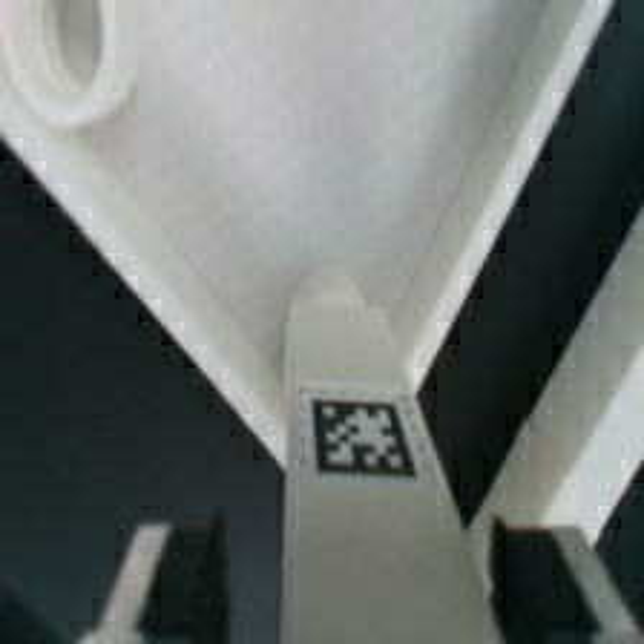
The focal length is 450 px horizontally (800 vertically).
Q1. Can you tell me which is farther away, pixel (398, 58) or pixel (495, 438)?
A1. Pixel (495, 438).

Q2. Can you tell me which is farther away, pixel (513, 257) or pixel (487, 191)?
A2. Pixel (513, 257).

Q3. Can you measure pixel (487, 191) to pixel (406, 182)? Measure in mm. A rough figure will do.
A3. About 30 mm.

